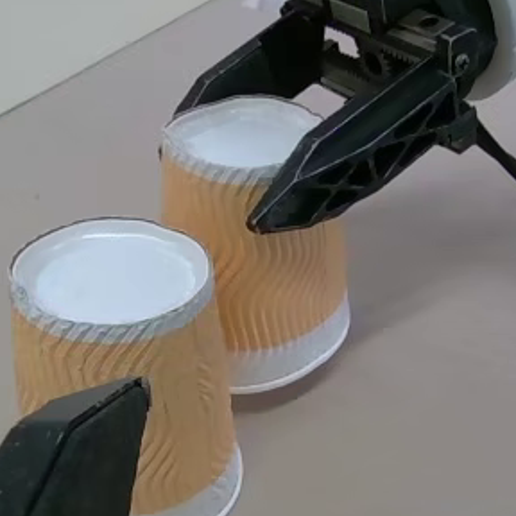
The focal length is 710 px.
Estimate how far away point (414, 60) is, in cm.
22.4
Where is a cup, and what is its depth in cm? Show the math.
Location: (283, 307)
Opposite edges: (226, 101), (286, 383)
Size in pixels = √((286 - 226)² + (383 - 101)²) = 288 px
Real size ≈ 10.5 cm
Distance = focal length · real size / size in pixels = 710 · 10.5 / 288 = 25.9 cm
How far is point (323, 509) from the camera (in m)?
0.24
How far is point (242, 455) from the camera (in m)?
0.25
